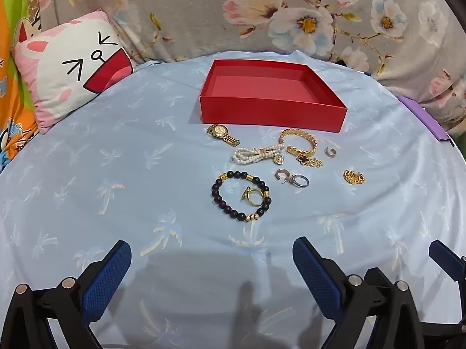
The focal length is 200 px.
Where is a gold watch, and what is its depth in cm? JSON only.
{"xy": [218, 130], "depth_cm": 27.8}
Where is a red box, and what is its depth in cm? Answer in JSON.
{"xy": [242, 91], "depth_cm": 38.9}
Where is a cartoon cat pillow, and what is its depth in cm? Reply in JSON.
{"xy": [68, 64], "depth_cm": 35.4}
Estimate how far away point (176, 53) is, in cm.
56.4
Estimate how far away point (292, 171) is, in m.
0.231
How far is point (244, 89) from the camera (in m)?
0.395
